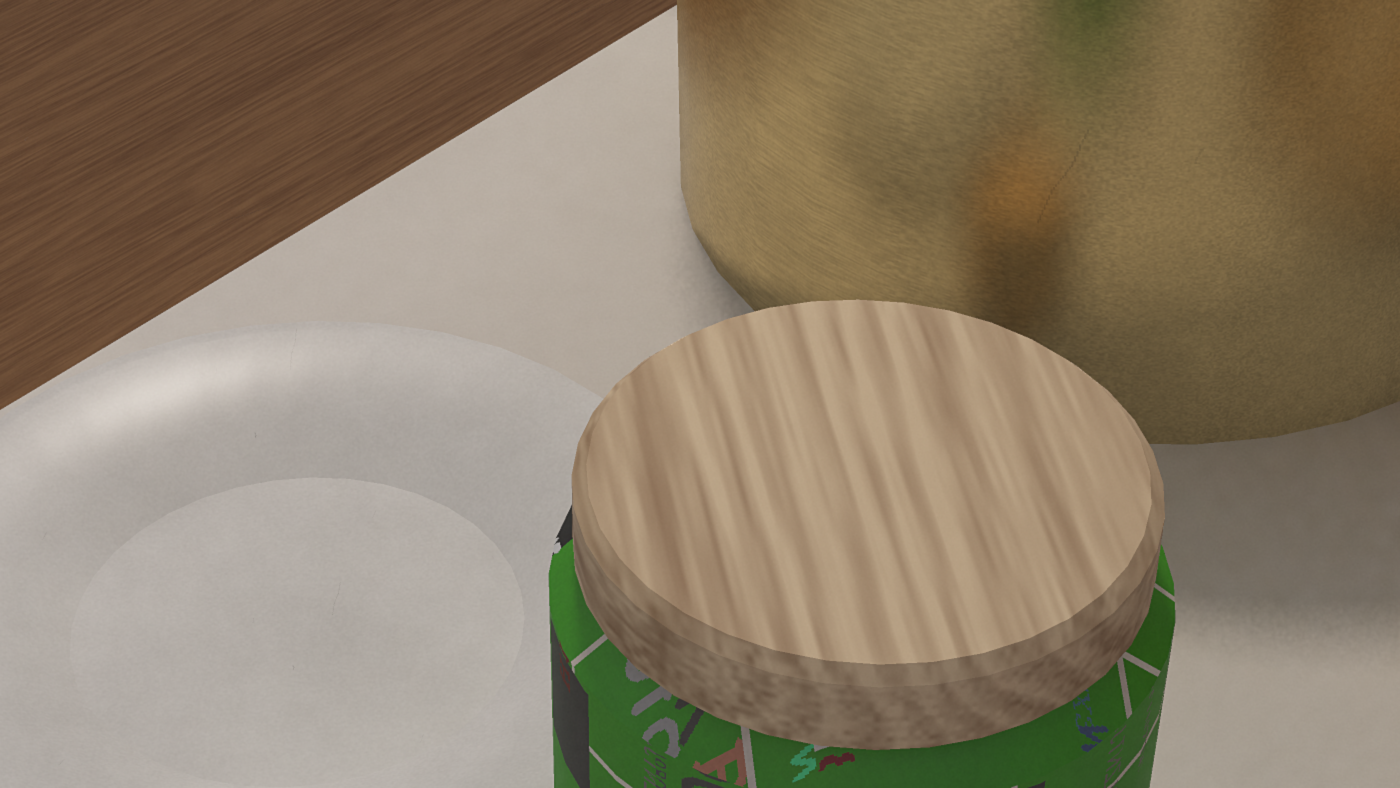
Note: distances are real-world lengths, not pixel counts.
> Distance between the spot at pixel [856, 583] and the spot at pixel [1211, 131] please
Approximately 19.4 centimeters.
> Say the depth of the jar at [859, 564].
37.6 centimeters, roughly.
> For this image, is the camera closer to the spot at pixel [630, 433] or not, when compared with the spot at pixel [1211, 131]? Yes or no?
yes
